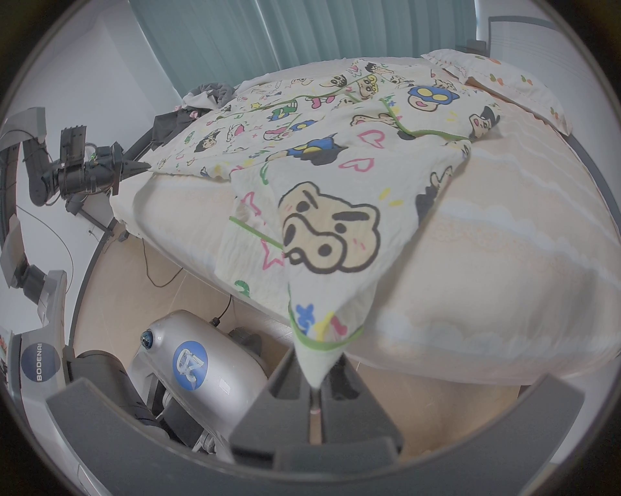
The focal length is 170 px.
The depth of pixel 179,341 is 261 millimeters.
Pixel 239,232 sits 106 millimeters from the camera.
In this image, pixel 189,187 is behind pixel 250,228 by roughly 69 millimeters.
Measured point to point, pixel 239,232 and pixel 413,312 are 112 millimeters apart.
